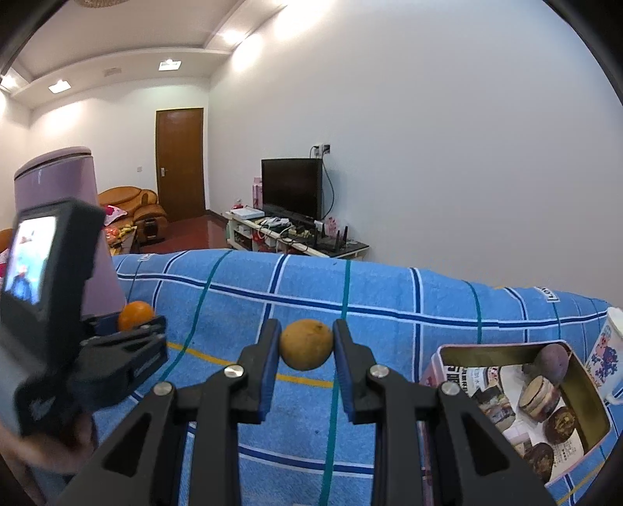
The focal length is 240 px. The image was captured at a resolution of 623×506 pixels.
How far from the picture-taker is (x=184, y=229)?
11.217 ft

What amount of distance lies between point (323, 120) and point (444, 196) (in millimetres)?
1066

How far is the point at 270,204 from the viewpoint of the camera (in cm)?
211.1

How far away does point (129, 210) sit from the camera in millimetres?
2699

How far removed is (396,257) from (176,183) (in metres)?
3.933

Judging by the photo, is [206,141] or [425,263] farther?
[206,141]

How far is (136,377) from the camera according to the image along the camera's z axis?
9.5 cm

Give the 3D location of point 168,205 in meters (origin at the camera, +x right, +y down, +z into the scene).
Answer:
(-2.454, -1.097, 3.712)

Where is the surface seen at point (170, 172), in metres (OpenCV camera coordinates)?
(-2.377, -1.670, 3.533)

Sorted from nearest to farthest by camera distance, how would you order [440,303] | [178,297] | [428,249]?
[440,303] < [178,297] < [428,249]

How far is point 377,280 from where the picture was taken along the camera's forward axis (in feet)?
0.815

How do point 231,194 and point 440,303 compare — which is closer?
point 440,303

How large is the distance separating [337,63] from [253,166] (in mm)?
1549

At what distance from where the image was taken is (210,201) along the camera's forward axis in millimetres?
4086

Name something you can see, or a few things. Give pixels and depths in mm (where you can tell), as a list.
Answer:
- pink open tin box [518, 393]
- white printed mug [609, 350]
- dull yellow-brown round fruit [307, 344]: 102 mm

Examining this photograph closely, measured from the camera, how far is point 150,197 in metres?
3.018

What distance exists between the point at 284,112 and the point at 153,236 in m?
2.278

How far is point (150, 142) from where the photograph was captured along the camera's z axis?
3.089m
